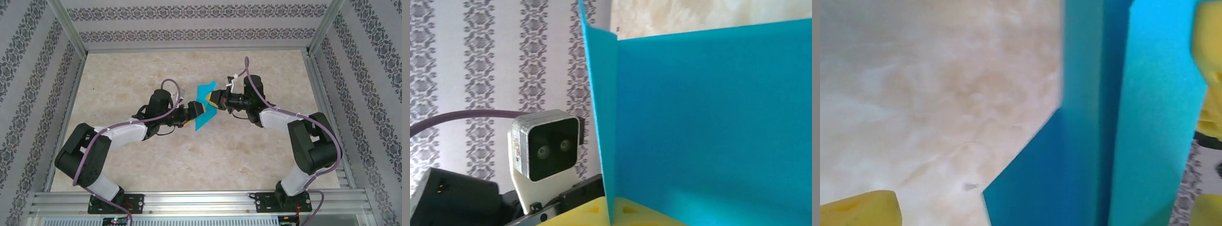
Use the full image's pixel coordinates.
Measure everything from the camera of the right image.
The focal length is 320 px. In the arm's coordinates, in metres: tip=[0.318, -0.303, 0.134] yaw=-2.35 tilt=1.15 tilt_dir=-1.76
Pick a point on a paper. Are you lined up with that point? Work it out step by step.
Paper: pixel (1114, 96)
Going straight down, the gripper lands at: (1046, 208)
Offset right in the picture: about -0.020 m (measured in the arm's xy plane; from this camera angle, the point appears right of the landing spot)
Offset up in the picture: about 0.031 m
Picture right, in the arm's axes = (cos(yaw), sin(yaw)) = (cos(-2.35), sin(-2.35)) = (-0.703, -0.711)
Picture up, in the arm's axes = (-sin(yaw), cos(yaw)) = (0.711, -0.703)
Move = offset right * picture right + offset up * picture up = -0.020 * (-0.703, -0.711) + 0.031 * (0.711, -0.703) = (0.036, -0.008) m
Target = tip + move = (0.318, -0.303) + (0.036, -0.008) = (0.354, -0.311) m
Distance to move = sqrt(0.036^2 + (-0.008)^2) = 0.037 m
Lined up (within 0.02 m)? 0.037 >= 0.02, so no
